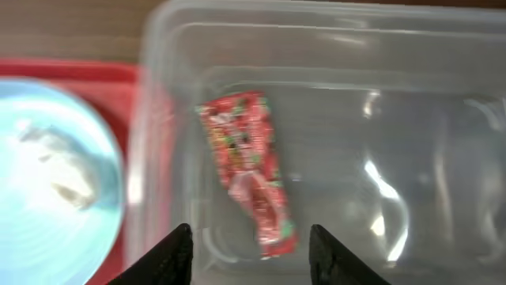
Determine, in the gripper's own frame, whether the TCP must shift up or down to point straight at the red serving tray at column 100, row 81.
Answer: Up.
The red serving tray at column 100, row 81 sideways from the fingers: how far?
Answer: Left by 13.1 cm.
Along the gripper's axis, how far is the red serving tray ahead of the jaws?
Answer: 15.0 cm.
